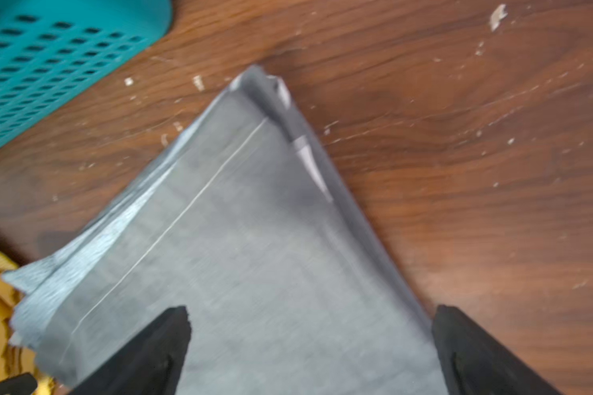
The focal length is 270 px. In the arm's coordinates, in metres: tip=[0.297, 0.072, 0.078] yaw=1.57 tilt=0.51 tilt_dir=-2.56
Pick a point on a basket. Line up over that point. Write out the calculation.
Basket: pixel (31, 10)
Going straight down, the gripper lands at: (323, 267)
Gap right in the picture ≈ -0.102 m
Gap up in the picture ≈ 0.107 m
Picture right, in the arm's axes = (cos(yaw), sin(yaw)) = (cos(1.57), sin(1.57)) = (0.001, 1.000)
Picture up, in the arm's axes = (-sin(yaw), cos(yaw)) = (-1.000, 0.001)
Move = gap right * picture right + gap up * picture up = -0.102 * (0.001, 1.000) + 0.107 * (-1.000, 0.001) = (-0.107, -0.102) m
Target = tip + move = (0.297, 0.072) + (-0.107, -0.102) = (0.190, -0.030) m
Length of the move = sqrt((-0.107)^2 + (-0.102)^2) = 0.148 m
Lined up before moving (within 0.02 m)? 0.148 >= 0.02, so no
